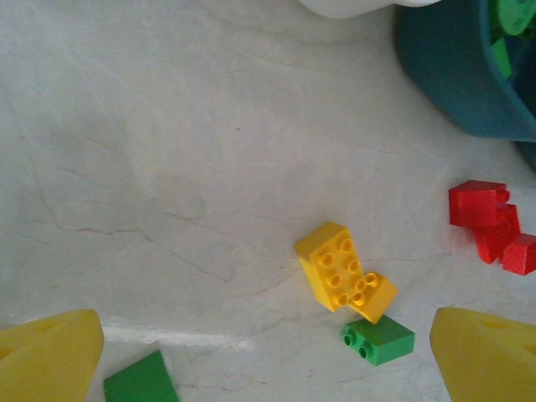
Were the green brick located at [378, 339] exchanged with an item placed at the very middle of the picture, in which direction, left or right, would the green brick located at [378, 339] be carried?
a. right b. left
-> b
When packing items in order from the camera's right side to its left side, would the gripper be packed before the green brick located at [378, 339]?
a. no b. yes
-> a
